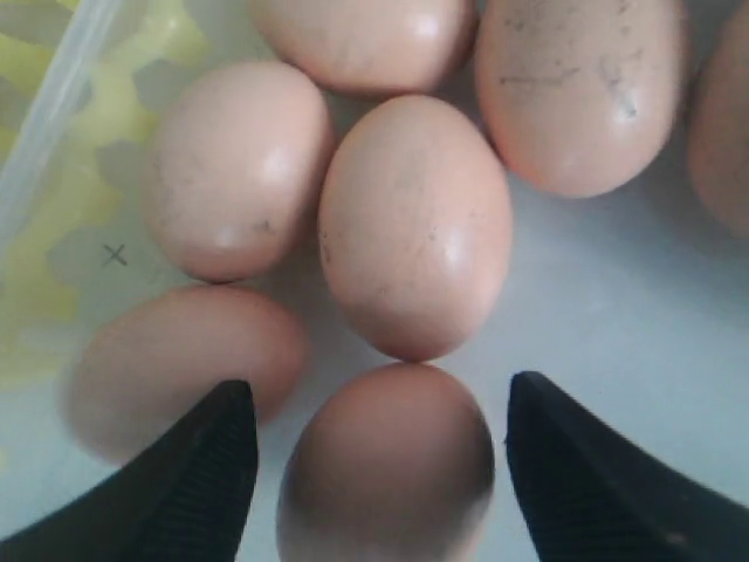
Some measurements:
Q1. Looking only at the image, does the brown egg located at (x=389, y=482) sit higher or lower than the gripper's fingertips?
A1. lower

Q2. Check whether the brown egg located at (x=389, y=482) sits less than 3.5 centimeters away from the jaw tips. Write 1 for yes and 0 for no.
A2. 1

